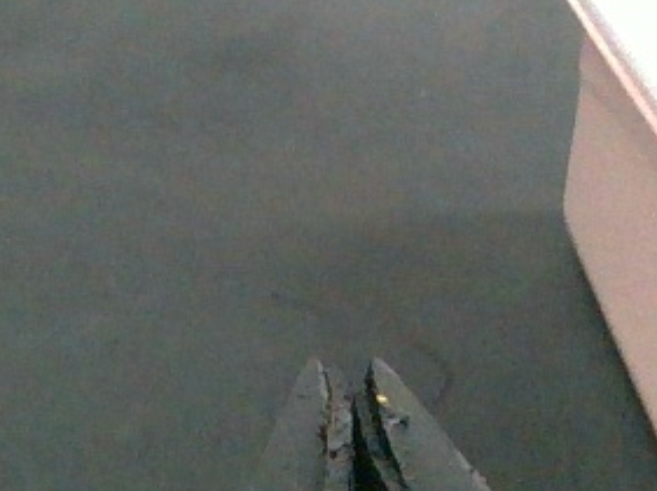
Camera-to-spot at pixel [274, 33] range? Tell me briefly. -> Somewhere near 0.724 metres.
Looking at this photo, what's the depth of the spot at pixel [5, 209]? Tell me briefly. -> About 0.500 metres from the camera.
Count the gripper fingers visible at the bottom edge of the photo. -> There are two gripper fingers.
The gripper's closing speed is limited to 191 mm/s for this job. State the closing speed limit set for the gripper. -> The closing speed limit is 191 mm/s.
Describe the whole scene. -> A gripper with two pointed, dark grey fingers reaches in from the bottom over a plain, dark grey-green surface. A pale pinkish object with straight edges and a bright top stands at the right side. A faint dark curved mark shows on the surface near the fingertips, and the image is grainy.
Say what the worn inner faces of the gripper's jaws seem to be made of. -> Possibly rubber or foam padding
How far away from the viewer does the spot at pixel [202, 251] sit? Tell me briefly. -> About 0.477 metres from the camera.
